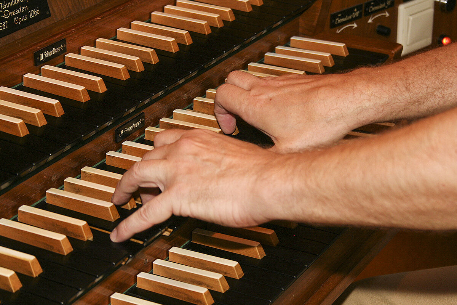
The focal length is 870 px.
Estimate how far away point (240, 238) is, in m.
1.044
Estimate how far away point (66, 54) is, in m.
1.148
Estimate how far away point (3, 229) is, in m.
0.974
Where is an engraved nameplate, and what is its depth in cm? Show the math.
Location: (50, 52)
Endpoints: (34, 60), (66, 43)
Apparent size = sqrt((66 - 34)**2 + (60 - 43)**2) = 36 px
Physical size ~ 4.6 cm
Distance from the camera = focal length * physical size / apparent size = 870 * 4.6 / 36 = 111.2 cm
